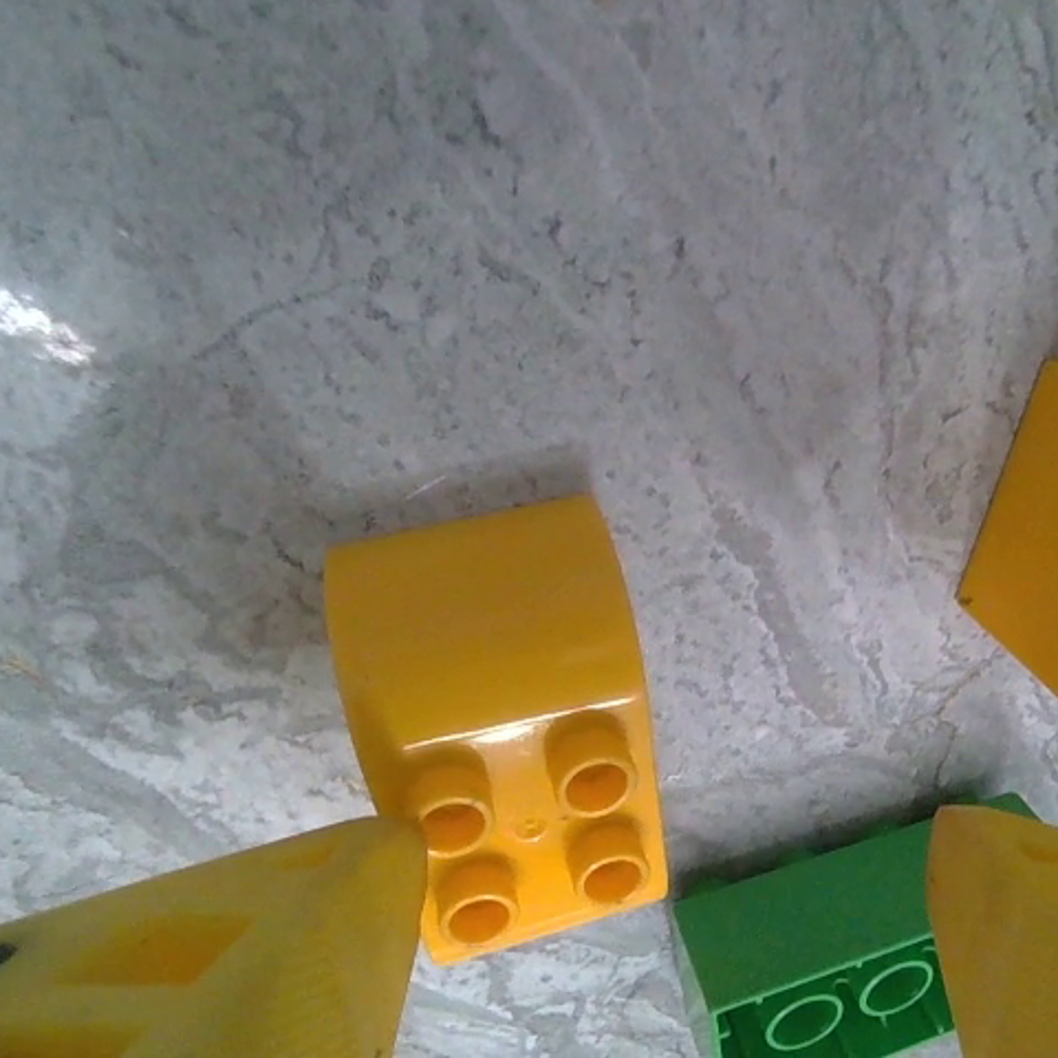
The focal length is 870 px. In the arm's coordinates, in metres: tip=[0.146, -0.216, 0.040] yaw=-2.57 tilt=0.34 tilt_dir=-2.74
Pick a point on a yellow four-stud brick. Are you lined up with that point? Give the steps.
Yellow four-stud brick: at (501, 717)
Spot straight below the gripper: (641, 797)
Gap right in the image ≈ -0.014 m
Gap up in the image ≈ 0.016 m
Image right, in the arm's axes = (cos(yaw), sin(yaw)) = (cos(-2.57), sin(-2.57)) = (-0.841, -0.541)
Image up, in the arm's axes = (-sin(yaw), cos(yaw)) = (0.541, -0.841)
Move = gap right · image right + gap up · image up = -0.014 · (-0.841, -0.541) + 0.016 · (0.541, -0.841) = (0.020, -0.006) m
Goal = tip + move = (0.146, -0.216) + (0.020, -0.006) = (0.166, -0.222) m
Distance to move = √(0.020² + (-0.006)²) = 0.021 m
Lined up (within 0.02 m)? 0.021 ≥ 0.02, so no
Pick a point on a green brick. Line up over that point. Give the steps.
Green brick: at (821, 992)
Spot straight below the gripper: (641, 797)
Gap right in the image ≈ 0.028 m
Gap up in the image ≈ -0.050 m
Image right, in the arm's axes = (cos(yaw), sin(yaw)) = (cos(-2.57), sin(-2.57)) = (-0.841, -0.541)
Image up, in the arm's axes = (-sin(yaw), cos(yaw)) = (0.541, -0.841)
Move = gap right · image right + gap up · image up = 0.028 · (-0.841, -0.541) + (-0.050) · (0.541, -0.841) = (-0.051, 0.027) m
Goal = tip + move = (0.146, -0.216) + (-0.051, 0.027) = (0.095, -0.189) m
Distance to move = √((-0.051)² + 0.027²) = 0.058 m
Lined up before moving (within 0.02 m)? 0.058 ≥ 0.02, so no
